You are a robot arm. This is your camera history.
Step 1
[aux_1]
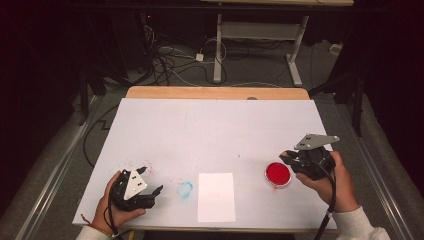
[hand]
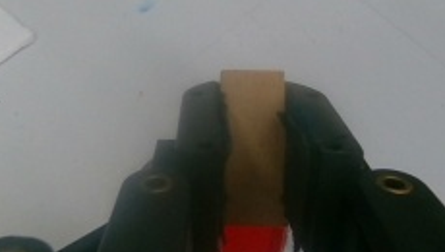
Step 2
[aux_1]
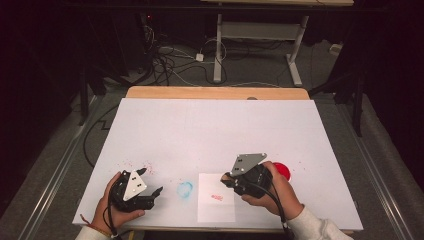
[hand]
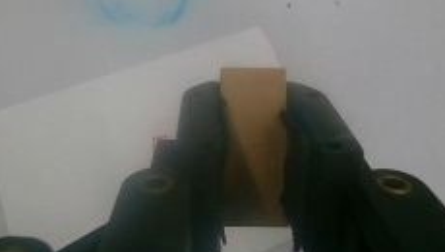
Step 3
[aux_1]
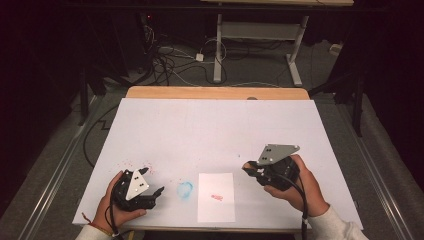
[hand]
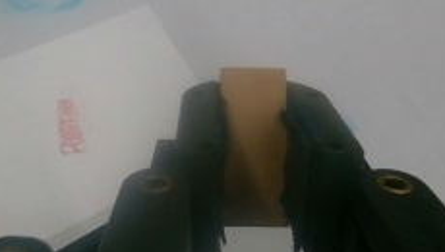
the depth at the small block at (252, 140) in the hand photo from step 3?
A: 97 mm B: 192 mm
A

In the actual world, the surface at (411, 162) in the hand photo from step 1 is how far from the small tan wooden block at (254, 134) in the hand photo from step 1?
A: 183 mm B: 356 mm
A

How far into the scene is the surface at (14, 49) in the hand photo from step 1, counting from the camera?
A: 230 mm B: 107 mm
A

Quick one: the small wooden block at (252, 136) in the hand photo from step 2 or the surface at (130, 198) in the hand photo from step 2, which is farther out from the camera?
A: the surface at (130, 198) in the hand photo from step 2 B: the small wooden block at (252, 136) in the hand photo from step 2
B

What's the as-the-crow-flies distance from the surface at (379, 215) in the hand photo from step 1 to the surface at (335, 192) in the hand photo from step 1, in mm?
13 mm.

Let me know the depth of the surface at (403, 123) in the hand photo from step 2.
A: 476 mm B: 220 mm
B

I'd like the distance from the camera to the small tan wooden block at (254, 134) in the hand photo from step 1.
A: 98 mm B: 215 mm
A

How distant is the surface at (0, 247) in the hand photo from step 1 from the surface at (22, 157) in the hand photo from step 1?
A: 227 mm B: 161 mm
B

